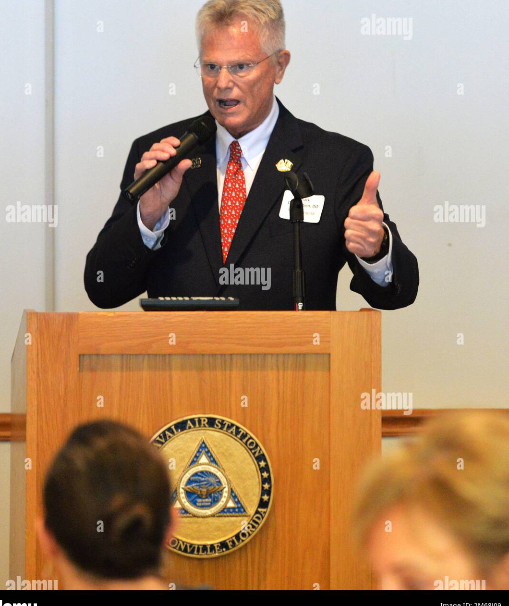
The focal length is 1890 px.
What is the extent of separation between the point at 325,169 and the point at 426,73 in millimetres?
2934

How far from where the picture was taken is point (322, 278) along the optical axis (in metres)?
5.31

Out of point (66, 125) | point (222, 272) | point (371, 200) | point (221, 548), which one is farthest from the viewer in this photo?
point (66, 125)

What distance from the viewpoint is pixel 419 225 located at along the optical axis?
27.3 ft

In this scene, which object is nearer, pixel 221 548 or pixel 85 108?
pixel 221 548

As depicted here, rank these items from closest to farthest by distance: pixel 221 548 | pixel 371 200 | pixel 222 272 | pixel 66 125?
pixel 221 548, pixel 371 200, pixel 222 272, pixel 66 125

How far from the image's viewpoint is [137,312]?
3.60m

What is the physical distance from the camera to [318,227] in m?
5.31

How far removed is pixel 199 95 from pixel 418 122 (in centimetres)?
97

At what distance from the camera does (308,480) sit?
372 cm

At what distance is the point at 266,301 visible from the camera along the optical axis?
5137 millimetres

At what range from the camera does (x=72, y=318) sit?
3.69 metres

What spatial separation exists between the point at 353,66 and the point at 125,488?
6.24 metres

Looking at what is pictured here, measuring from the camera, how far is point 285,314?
376cm

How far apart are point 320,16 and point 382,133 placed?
1.92 ft

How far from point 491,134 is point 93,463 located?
6.36 m

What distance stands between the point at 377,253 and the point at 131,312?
93 cm

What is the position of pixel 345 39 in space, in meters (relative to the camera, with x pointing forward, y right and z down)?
(8.30, 0.40, -1.16)

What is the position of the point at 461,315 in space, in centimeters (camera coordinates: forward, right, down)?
(836, 92, 6)

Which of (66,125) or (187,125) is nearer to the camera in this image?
(187,125)

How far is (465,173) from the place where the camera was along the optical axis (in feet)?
27.5

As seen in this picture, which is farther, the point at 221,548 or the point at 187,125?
the point at 187,125

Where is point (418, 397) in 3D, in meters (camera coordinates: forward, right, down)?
(8.32, 0.72, 0.42)
